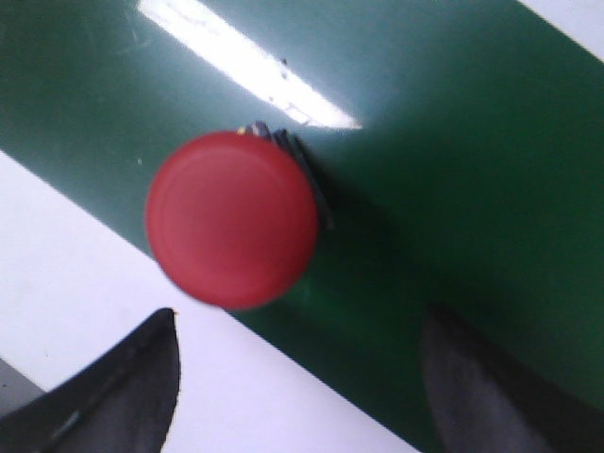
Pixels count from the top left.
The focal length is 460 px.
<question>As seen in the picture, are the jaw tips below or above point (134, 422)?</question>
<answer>The jaw tips appear above point (134, 422) in the picture.</answer>
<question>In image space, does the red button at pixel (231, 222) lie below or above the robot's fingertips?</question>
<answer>The red button at pixel (231, 222) appears above the robot's fingertips in the camera image.</answer>
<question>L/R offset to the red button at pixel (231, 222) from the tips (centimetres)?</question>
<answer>Lining my fingers up with the red button at pixel (231, 222) takes a sideways move of 1.8 centimetres to the left.</answer>
